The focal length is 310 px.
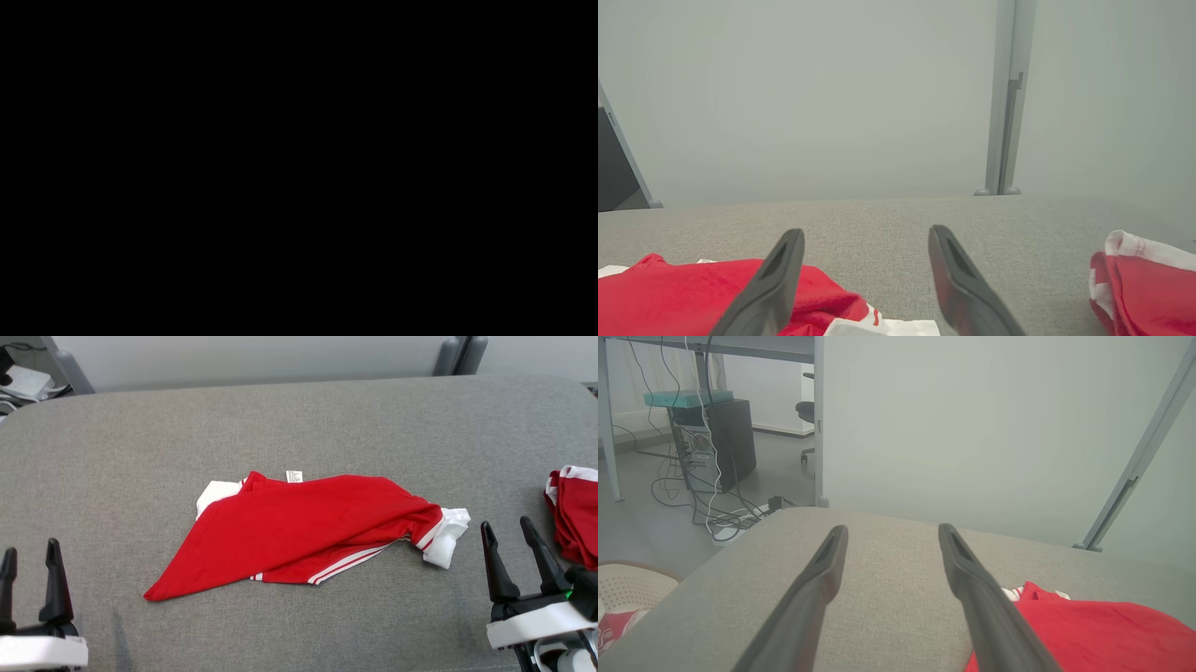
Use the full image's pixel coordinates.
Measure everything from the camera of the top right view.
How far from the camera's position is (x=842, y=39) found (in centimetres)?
68.1

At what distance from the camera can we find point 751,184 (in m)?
0.82

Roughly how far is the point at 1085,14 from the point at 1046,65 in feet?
0.34

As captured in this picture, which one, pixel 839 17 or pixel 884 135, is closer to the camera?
pixel 839 17

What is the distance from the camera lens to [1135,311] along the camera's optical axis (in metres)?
0.20

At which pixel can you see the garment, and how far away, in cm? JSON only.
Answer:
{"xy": [616, 321], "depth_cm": 22.1}

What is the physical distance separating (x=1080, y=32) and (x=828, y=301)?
699 millimetres

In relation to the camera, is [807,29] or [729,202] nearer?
[807,29]

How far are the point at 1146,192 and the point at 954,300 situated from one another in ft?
2.94

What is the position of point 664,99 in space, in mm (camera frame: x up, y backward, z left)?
(176, -743, 584)

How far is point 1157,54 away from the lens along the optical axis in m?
0.67

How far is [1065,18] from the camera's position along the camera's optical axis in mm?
654

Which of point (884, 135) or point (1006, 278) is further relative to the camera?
point (884, 135)

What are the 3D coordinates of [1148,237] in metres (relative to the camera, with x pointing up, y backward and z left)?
(-0.079, -0.366, -0.281)

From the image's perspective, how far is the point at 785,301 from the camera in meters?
0.08

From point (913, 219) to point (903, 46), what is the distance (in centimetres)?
41.9

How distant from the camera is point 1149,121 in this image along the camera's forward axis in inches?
28.24

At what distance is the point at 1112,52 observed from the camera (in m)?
0.67
